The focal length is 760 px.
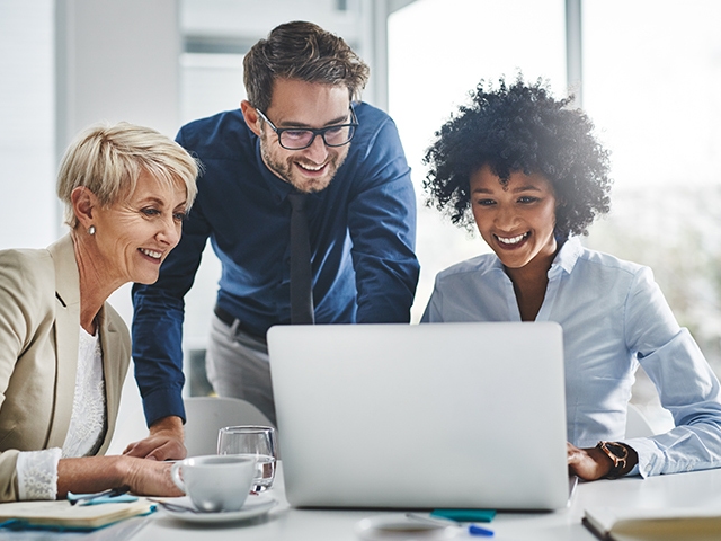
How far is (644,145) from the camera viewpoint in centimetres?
341

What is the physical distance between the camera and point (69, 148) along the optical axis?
1716 mm

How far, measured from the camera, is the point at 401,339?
3.24 ft

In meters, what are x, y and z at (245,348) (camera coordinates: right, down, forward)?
(-0.35, 0.24, 2.31)

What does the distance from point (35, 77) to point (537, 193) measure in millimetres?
2184

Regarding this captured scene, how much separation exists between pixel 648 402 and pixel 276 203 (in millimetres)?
1903

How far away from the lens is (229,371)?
2.36 meters

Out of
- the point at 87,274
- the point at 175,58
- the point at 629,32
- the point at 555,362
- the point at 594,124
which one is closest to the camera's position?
the point at 555,362

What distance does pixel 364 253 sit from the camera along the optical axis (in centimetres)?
206

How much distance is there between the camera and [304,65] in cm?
201

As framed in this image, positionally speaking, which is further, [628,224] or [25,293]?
[628,224]

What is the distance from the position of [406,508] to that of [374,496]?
5cm

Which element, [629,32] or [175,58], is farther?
[629,32]

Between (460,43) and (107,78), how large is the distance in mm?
1433

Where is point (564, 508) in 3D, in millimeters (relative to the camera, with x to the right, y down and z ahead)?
(279, 325, 1027)

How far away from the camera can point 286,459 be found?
1.06m

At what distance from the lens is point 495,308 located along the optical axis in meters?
1.85

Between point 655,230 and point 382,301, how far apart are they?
1994 mm

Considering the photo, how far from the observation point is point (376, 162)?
2101 mm

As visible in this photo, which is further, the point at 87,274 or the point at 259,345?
the point at 259,345

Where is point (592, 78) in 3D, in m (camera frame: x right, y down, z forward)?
(1.04, -0.86, 3.36)

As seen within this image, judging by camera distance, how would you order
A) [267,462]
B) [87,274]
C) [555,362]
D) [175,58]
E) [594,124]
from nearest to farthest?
[555,362], [267,462], [87,274], [594,124], [175,58]

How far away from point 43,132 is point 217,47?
30.6 inches
